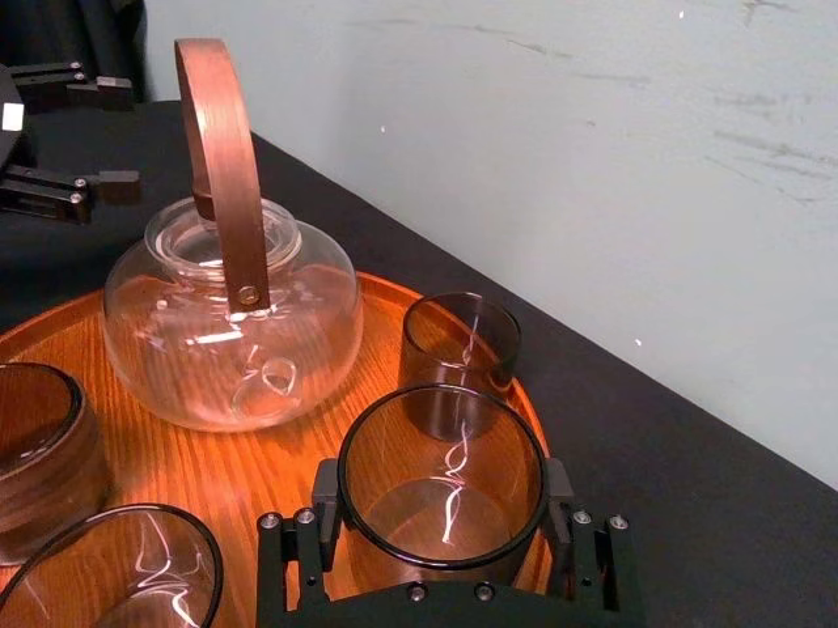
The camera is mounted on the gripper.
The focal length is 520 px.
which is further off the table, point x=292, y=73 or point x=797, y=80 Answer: Point x=797, y=80.
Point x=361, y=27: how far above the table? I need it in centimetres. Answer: 15.6cm.
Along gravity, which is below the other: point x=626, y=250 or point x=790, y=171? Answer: Point x=626, y=250.
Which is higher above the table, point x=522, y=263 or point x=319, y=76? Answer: Point x=319, y=76.
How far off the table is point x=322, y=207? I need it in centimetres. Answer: 0.0cm.
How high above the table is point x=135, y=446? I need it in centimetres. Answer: 0.0cm.
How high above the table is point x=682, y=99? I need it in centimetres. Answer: 17.0cm.
